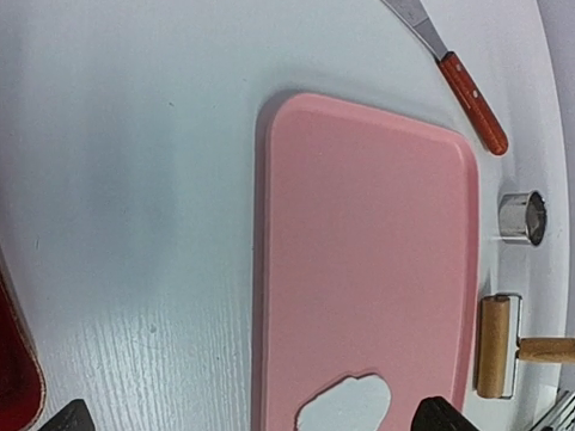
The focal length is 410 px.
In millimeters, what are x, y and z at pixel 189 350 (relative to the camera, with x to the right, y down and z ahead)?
(-55, 77, 220)

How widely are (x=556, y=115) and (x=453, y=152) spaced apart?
0.310 m

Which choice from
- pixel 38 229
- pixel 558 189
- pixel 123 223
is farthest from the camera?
pixel 558 189

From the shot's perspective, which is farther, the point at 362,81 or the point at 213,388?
the point at 362,81

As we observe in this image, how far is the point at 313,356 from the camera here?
26.3cm

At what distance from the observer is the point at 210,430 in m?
0.224

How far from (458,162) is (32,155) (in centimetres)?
33.6

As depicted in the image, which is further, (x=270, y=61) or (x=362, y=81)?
(x=362, y=81)

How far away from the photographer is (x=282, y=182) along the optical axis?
0.830 ft

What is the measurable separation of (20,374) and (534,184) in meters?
0.542

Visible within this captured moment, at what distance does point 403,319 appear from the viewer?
0.310 metres

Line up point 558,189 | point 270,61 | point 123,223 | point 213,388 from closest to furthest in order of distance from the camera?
point 123,223
point 213,388
point 270,61
point 558,189

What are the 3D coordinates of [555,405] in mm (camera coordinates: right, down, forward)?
(444, 306, 519)

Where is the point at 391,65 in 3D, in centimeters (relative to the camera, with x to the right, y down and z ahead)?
(8.6, -12.2, 31.1)

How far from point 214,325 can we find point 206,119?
0.392 feet

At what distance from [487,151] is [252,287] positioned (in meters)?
0.290

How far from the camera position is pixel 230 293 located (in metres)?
0.234

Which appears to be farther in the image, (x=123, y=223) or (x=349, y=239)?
(x=349, y=239)

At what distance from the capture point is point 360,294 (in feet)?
0.935

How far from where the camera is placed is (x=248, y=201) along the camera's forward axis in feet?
0.792

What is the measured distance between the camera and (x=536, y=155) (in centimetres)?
45.3

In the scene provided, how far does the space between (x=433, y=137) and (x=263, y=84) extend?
0.542 ft

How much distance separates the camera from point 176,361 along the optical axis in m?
0.215
